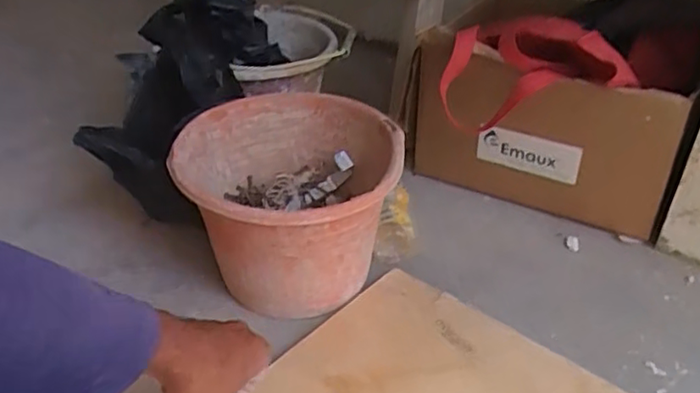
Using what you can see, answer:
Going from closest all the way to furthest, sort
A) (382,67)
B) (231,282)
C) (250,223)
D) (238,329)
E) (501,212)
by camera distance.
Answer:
(238,329) → (250,223) → (231,282) → (501,212) → (382,67)

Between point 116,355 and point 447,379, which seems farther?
point 447,379

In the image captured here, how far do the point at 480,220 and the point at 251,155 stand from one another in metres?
0.343

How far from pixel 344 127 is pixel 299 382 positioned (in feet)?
1.106

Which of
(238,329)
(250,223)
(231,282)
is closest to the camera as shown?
(238,329)

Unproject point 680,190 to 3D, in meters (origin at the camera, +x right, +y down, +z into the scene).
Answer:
(0.428, -0.007, 0.841)

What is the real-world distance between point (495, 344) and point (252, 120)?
0.417 m

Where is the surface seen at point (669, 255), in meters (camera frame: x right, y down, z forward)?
(0.440, 0.081, 0.891)

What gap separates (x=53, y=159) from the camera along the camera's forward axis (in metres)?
1.048

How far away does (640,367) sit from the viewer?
2.399 ft

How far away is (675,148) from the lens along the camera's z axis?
82.8cm

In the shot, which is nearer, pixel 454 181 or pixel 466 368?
pixel 466 368

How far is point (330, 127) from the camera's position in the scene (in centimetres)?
87.0

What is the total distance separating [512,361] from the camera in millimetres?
720

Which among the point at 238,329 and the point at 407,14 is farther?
the point at 407,14

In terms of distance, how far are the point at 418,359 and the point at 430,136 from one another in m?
0.413

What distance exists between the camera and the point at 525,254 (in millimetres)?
893

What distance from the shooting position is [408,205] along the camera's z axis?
926 mm

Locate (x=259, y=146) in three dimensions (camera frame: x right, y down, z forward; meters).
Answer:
(-0.122, -0.068, 0.876)

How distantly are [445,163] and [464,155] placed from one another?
0.041 meters

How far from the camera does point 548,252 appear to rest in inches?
35.39

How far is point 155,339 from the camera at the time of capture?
437 millimetres

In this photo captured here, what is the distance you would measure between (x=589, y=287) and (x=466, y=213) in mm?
201
